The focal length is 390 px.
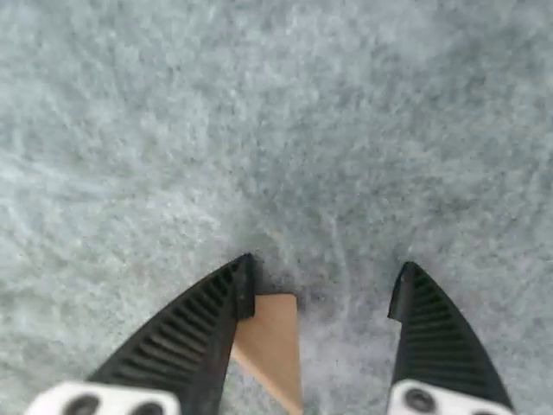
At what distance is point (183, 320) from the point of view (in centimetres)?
9.6

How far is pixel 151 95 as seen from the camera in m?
0.11

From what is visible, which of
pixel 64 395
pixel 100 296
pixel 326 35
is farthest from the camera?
pixel 100 296

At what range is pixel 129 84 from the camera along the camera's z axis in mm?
105

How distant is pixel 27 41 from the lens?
4.02 inches

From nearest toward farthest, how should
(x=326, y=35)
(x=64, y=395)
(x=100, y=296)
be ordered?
(x=64, y=395)
(x=326, y=35)
(x=100, y=296)

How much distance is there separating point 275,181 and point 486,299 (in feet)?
0.25

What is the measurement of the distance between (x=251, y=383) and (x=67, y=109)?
0.10m

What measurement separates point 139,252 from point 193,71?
0.06 meters

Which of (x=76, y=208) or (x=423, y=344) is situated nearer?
(x=423, y=344)

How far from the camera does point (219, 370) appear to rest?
9.6cm

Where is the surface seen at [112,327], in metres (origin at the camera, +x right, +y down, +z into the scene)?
(-0.055, 0.038, 0.126)

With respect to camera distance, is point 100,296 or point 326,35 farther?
point 100,296

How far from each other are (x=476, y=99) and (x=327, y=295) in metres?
0.07

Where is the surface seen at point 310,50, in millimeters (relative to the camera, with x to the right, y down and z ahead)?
(7, -42, 104)

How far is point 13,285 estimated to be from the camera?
121 millimetres

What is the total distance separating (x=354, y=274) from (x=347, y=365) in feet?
0.11

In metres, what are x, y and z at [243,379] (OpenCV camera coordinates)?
(-0.014, 0.058, 0.133)

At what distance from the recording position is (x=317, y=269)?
4.77 inches

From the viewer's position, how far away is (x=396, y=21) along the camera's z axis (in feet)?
0.34

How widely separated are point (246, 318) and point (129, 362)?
39mm

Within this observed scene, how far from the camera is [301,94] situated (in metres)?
0.11

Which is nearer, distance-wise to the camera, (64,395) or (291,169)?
(64,395)
